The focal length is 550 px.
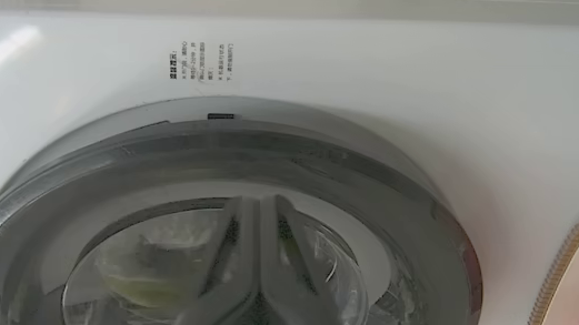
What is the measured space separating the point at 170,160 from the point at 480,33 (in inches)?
8.84

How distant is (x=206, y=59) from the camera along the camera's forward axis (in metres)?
0.37

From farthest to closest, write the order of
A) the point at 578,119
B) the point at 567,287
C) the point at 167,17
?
1. the point at 567,287
2. the point at 578,119
3. the point at 167,17

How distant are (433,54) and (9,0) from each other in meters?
0.30

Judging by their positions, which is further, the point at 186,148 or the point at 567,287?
the point at 567,287

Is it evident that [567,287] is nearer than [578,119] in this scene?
No

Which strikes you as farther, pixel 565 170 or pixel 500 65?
pixel 565 170

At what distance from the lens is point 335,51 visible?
36.8 centimetres

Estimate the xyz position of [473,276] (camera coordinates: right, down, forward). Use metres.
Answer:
(0.149, 0.092, 0.464)

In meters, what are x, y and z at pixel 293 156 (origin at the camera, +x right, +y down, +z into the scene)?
(0.003, -0.004, 0.371)

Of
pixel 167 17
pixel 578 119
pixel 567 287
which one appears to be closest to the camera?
pixel 167 17

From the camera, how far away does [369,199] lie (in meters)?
0.40

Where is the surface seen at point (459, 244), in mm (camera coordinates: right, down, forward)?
(131, 63, 438)

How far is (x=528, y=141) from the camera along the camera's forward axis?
430mm

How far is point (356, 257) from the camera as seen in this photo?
0.48 meters

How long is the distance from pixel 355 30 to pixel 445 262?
0.673ft

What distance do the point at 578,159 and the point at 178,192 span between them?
0.31 meters

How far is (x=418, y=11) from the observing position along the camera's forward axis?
1.245 ft

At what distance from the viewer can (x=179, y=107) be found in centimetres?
38.3

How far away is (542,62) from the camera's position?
38.7 centimetres

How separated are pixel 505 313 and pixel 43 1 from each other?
50.0 centimetres

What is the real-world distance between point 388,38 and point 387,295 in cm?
24.3

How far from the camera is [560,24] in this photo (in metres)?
0.38
